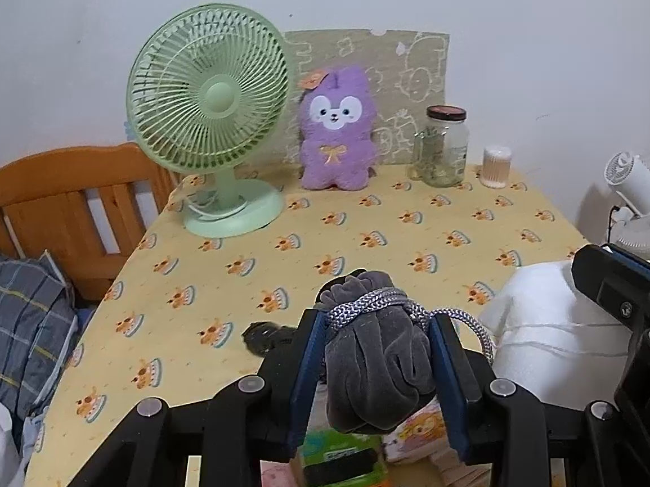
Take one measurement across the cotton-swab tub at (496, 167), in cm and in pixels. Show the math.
Real size ≈ 8.2 cm
Edges: (492, 188), (499, 145)
Apparent size = √((499 − 492)² + (188 − 145)²) = 44 px
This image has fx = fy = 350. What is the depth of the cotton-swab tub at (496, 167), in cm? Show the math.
Depth = focal length × real size / apparent size = 350 × 8.2 / 44 = 65.2 cm
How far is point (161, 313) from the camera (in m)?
0.338
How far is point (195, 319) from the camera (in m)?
0.336
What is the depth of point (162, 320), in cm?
33.0
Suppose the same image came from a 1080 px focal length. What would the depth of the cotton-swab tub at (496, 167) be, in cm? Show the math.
Depth = focal length × real size / apparent size = 1080 × 8.2 / 44 = 201.3 cm
